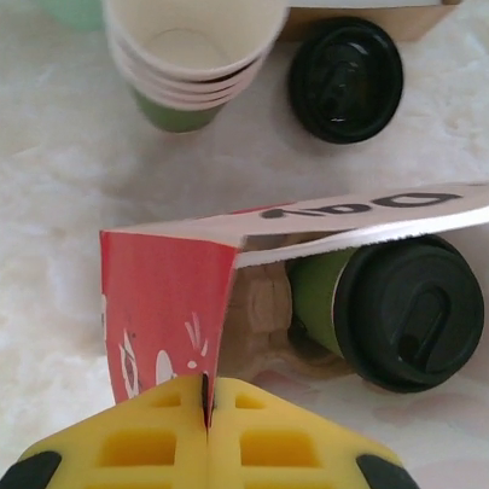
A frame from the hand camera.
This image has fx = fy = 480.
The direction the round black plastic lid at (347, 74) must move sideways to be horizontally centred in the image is left.
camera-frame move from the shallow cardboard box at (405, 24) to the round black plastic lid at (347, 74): 5 centimetres left, 4 centimetres down and 0 centimetres back
